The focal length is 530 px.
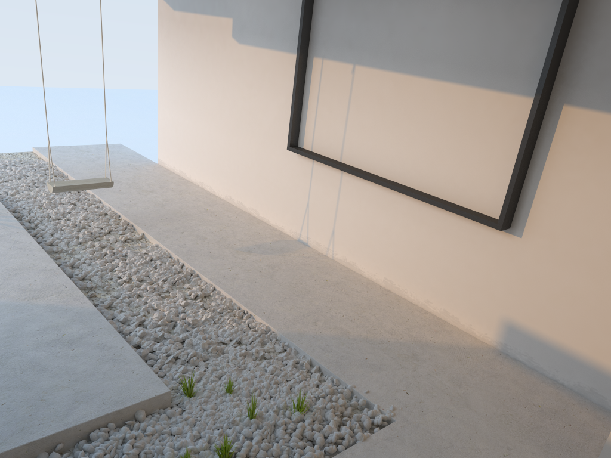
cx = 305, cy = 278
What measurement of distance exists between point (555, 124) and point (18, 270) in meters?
3.29

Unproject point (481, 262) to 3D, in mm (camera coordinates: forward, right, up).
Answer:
(3255, 1089, 99)

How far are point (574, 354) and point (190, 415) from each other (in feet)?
6.89

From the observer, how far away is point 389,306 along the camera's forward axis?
3.64m

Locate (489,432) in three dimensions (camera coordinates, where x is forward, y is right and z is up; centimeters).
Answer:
(257, 90, -75)

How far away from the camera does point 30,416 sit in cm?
222

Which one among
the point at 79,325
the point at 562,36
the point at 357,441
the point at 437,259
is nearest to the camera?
the point at 357,441

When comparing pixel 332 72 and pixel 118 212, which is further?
pixel 118 212

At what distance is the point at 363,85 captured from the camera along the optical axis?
12.0ft

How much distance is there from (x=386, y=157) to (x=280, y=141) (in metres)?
1.20

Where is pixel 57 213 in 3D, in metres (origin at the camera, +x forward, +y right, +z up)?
(4.52, -2.13, 0.56)

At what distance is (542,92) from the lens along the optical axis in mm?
2683

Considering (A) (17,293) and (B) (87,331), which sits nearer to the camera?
(B) (87,331)

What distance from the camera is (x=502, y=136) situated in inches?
117

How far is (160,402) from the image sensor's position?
2464mm

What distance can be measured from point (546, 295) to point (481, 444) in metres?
1.00

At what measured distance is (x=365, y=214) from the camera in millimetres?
3907

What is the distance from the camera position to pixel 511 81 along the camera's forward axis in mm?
2872

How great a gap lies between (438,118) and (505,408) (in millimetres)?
1762

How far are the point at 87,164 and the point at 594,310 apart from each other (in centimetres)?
524

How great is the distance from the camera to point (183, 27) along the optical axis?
5.25 metres

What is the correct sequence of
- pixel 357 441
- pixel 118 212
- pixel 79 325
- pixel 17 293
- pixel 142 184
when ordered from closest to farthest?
1. pixel 357 441
2. pixel 79 325
3. pixel 17 293
4. pixel 118 212
5. pixel 142 184

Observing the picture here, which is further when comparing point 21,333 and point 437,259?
point 437,259
